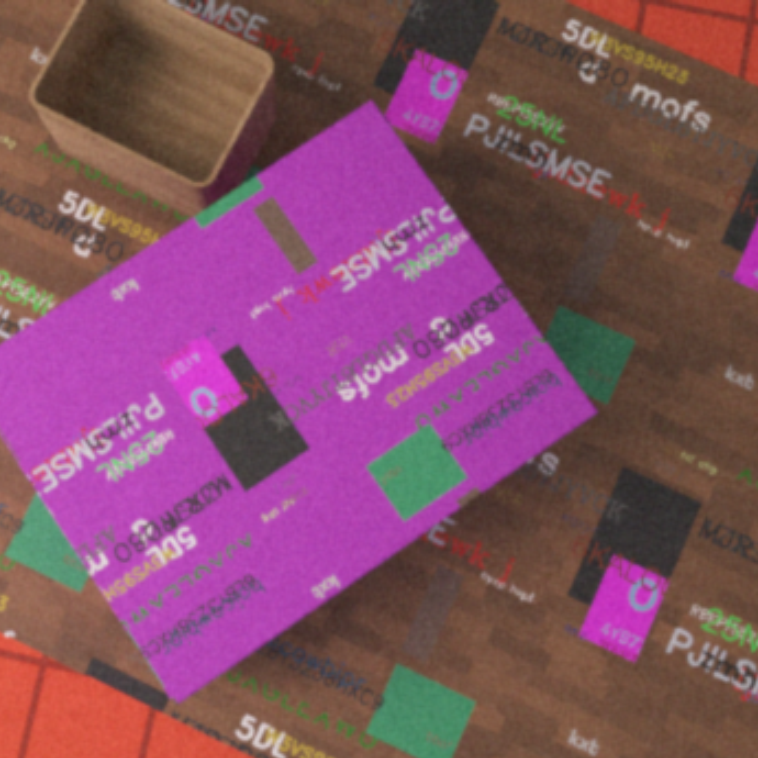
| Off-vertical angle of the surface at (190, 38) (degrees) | 0 |
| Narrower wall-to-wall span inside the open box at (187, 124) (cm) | 6.6 |
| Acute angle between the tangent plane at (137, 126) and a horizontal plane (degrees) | 0 |
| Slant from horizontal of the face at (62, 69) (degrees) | 90 |
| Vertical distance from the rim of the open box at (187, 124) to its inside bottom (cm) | 5.5 |
